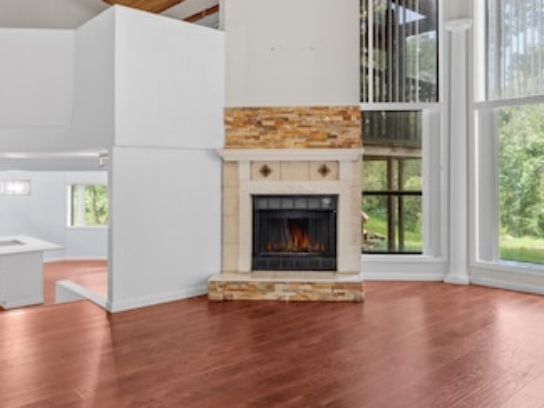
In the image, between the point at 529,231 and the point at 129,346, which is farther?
the point at 529,231

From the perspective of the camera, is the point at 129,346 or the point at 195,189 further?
the point at 195,189

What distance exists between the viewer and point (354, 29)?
15.5 feet

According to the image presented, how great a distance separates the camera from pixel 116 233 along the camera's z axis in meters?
4.44

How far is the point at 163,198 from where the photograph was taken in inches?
184

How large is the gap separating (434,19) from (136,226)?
378cm

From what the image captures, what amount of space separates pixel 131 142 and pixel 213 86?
39.5 inches

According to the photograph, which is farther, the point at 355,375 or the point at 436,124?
the point at 436,124

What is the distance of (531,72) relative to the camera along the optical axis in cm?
467

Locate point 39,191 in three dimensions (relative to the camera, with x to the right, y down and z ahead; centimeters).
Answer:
(-427, -27, 978)

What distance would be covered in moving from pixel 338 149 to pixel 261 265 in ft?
4.52

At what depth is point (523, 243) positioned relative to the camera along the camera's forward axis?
193 inches

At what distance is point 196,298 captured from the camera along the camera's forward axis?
486cm

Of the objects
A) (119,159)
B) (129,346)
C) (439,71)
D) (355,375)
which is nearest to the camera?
(355,375)

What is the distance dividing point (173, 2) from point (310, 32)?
145 inches

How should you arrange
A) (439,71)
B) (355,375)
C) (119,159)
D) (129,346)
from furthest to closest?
(439,71), (119,159), (129,346), (355,375)

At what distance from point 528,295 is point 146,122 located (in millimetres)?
3974

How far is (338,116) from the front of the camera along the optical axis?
480cm

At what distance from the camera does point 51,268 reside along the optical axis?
9.10 metres

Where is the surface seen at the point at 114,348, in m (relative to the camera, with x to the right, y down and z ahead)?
(-1.03, 0.96, 3.54)

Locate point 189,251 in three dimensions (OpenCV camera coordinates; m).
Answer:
(-0.76, 0.44, 4.89)

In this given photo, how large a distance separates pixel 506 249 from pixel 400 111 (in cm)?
187

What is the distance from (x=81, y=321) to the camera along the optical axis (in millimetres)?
4188
